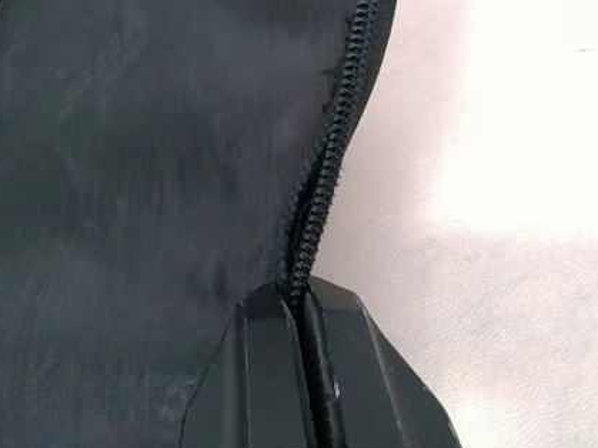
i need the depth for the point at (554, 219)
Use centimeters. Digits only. 13.4
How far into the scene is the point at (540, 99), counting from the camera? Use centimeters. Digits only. 14.6
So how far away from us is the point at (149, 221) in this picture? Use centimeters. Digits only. 12.1
